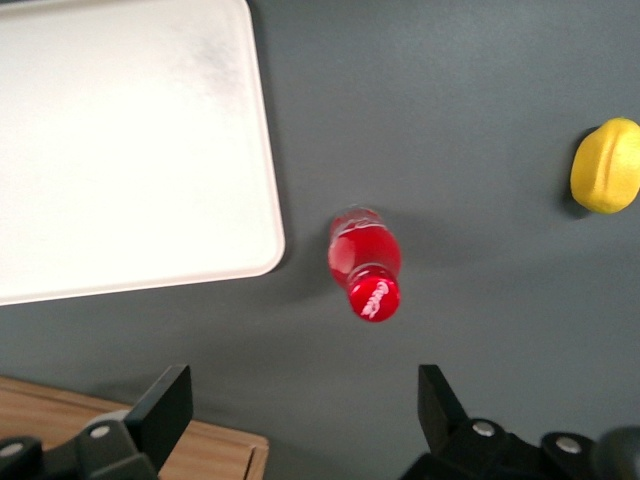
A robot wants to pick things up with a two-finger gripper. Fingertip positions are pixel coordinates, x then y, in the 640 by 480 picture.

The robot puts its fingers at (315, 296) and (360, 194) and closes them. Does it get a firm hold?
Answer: No

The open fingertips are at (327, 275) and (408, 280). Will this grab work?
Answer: Yes

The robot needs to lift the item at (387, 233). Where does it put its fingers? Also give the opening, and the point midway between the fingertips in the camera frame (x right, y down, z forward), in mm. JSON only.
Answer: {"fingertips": [[329, 287], [404, 258]], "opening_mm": 47, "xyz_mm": [25, 19, 229]}

